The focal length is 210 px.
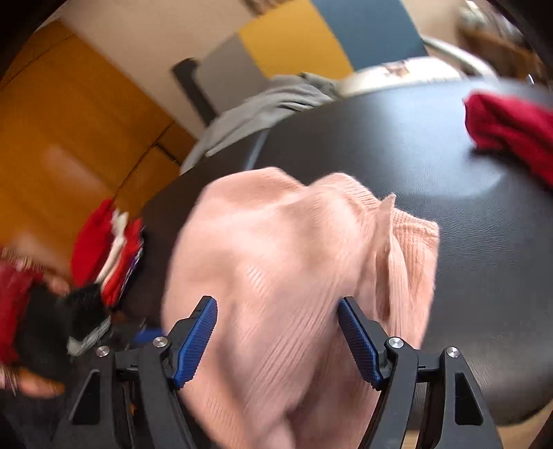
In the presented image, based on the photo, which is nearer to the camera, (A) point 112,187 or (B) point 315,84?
(B) point 315,84

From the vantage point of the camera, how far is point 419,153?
0.690ft

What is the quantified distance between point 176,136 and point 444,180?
1.667m

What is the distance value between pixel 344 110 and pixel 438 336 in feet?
1.359

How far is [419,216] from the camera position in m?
0.178

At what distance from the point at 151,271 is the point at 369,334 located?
1.742 ft

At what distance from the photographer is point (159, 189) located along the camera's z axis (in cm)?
122.9

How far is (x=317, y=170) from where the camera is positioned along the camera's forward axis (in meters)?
0.303

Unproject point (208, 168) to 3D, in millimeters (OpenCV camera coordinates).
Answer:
(-201, -224, 595)

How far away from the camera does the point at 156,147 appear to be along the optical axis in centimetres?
121.2

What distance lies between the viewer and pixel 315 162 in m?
0.315

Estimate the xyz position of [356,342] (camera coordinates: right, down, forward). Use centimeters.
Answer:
(3.9, 4.8, 8.9)

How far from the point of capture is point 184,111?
1330mm

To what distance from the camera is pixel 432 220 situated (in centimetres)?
16.8

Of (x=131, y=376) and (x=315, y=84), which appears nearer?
(x=131, y=376)

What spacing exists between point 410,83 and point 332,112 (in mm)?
199

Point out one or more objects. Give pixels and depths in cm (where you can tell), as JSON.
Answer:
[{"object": "grey garment", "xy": [270, 100], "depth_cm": 71.8}, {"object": "sweater", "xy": [294, 259]}, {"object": "leather", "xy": [449, 207], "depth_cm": 16.1}, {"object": "red garment", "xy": [512, 138]}]
